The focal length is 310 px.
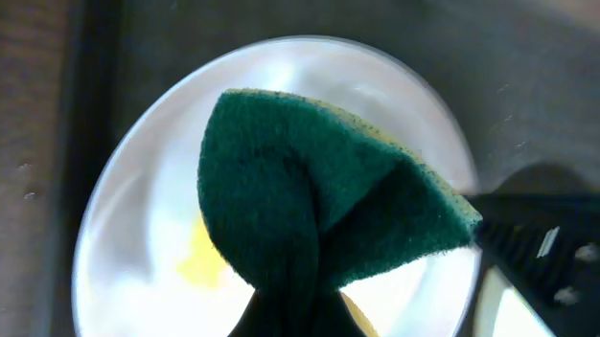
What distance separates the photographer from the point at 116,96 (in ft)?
0.407

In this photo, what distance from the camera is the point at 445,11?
187mm

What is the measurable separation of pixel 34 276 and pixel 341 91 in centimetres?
15.3

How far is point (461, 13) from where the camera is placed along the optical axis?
0.191m

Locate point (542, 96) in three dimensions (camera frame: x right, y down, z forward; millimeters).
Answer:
(179, -53, 227)

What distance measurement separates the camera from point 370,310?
0.580 ft

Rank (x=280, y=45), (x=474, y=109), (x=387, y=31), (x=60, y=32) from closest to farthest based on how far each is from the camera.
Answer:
(x=60, y=32), (x=280, y=45), (x=387, y=31), (x=474, y=109)

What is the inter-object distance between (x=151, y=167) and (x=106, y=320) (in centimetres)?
6.5

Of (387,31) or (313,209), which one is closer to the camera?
(313,209)

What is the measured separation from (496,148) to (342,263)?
7.35 inches

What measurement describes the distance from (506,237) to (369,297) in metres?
0.080

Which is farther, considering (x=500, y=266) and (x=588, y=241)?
(x=500, y=266)

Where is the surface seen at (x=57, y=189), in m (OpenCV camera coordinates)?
(-0.093, 0.008, 0.118)

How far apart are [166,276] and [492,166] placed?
0.208 m

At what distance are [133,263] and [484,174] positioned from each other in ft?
0.691

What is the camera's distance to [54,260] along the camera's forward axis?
0.119 meters

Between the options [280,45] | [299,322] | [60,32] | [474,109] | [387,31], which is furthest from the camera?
[474,109]

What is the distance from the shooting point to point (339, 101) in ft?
0.528

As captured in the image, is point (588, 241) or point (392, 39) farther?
point (392, 39)

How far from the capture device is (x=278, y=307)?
0.073m

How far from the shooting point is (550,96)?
0.230 m

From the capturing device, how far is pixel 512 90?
213mm

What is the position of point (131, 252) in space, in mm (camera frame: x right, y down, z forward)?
(-70, 35, 129)
